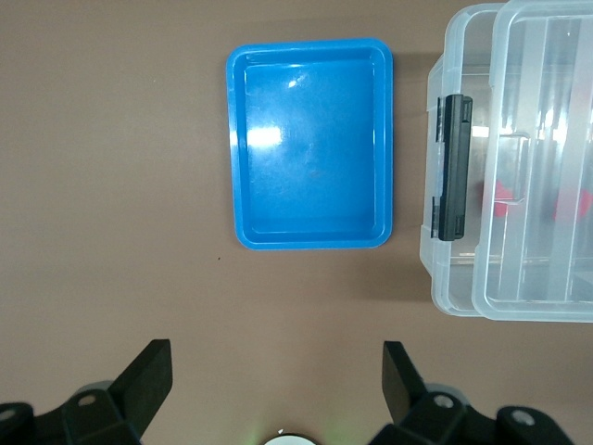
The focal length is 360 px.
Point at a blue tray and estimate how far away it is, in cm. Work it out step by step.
Location: (311, 102)
Edges: (309, 42), (313, 248)
Apparent size = sqrt((313 - 309)**2 + (248 - 42)**2) = 206 px
Physical size ~ 32.9 cm
Distance from the camera = focal length * physical size / apparent size = 360 * 32.9 / 206 = 57.5 cm
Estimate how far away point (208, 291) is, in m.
0.662
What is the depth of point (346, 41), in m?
0.554
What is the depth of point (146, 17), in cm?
58.8
